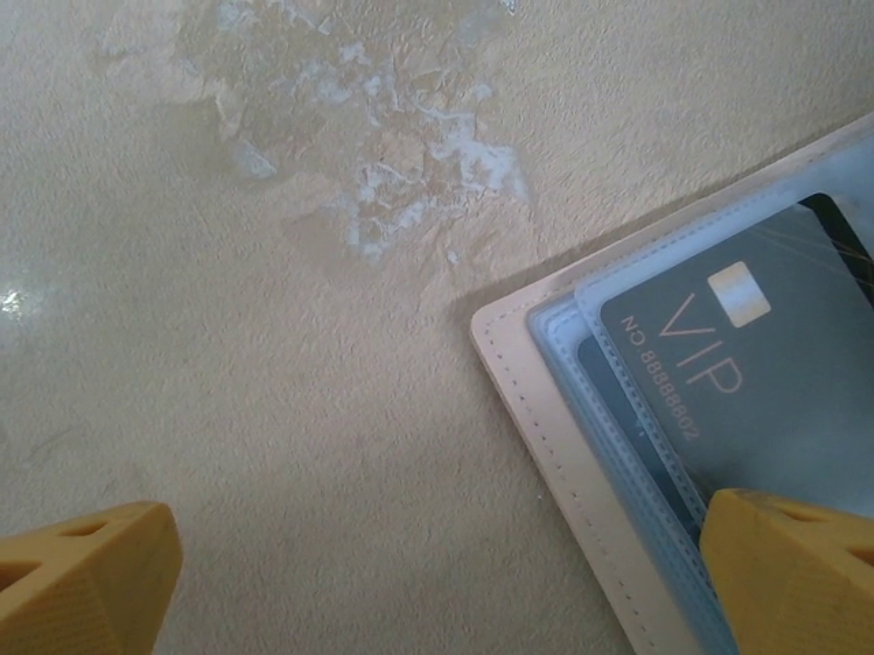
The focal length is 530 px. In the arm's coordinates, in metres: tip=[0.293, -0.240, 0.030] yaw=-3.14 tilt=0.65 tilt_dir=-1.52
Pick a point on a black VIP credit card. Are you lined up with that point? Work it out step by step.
Black VIP credit card: at (744, 344)
Going straight down, the gripper lands at: (438, 506)
Error right in the image ≈ 0.058 m
Error up in the image ≈ 0.032 m
Image right, in the arm's axes = (cos(yaw), sin(yaw)) = (cos(-3.14), sin(-3.14)) = (-1.000, -0.002)
Image up, in the arm's axes = (-sin(yaw), cos(yaw)) = (0.002, -1.000)
Move = error right × image right + error up × image up = 0.058 × (-1.000, -0.002) + 0.032 × (0.002, -1.000) = (-0.058, -0.032) m
Target = tip + move = (0.293, -0.240) + (-0.058, -0.032) = (0.235, -0.272) m
Length of the move = √((-0.058)² + (-0.032)²) = 0.066 m
Lined up (within 0.02 m)? 0.066 ≥ 0.02, so no
